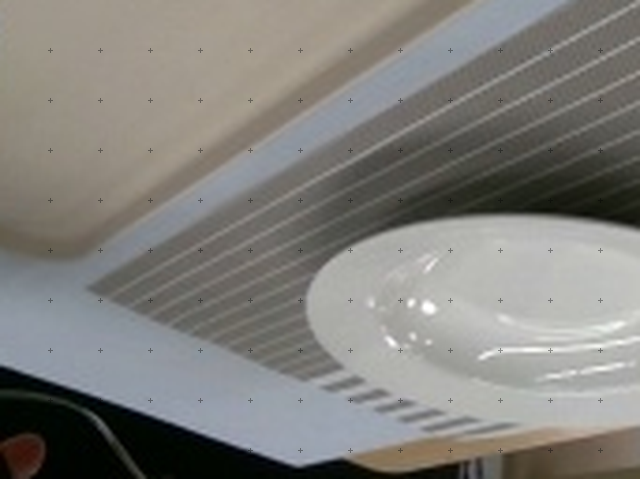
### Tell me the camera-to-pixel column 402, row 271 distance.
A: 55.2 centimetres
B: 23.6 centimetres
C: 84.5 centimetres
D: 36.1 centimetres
D

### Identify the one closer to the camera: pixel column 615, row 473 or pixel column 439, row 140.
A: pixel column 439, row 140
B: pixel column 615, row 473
A

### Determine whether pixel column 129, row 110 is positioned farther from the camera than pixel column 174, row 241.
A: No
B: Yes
A

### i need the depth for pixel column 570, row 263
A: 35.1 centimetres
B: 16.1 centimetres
A

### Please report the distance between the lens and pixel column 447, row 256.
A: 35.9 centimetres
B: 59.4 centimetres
A

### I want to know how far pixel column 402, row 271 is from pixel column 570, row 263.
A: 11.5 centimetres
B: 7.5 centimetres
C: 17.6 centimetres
B

